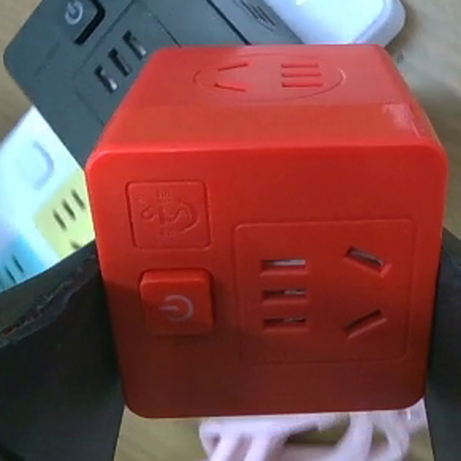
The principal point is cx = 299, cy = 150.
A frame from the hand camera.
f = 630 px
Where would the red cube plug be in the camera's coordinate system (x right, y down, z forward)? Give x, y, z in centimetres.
[-0.5, 0.5, 10.2]

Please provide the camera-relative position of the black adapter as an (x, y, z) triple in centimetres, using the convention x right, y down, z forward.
[-5.1, -4.4, 18.5]

